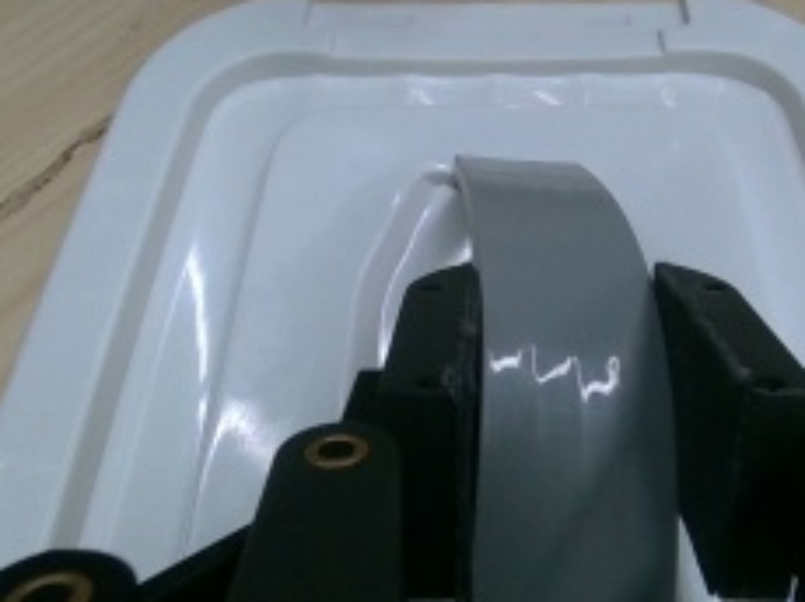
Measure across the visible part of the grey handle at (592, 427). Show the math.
True size ≈ 2.1 cm
Opposite edges: (482, 427), (671, 428)
Size in the image = √((671 - 482)² + (428 - 427)²) = 189 px
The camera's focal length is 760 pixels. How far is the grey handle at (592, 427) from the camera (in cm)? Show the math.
Depth = focal length · true size / size in the image = 760 · 2.1 / 189 = 8.4 cm
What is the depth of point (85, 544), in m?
0.13
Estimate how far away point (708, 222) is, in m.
0.16
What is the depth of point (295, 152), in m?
0.17
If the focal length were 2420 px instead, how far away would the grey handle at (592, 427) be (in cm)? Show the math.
Depth = focal length · true size / size in the image = 2420 · 2.1 / 189 = 26.9 cm
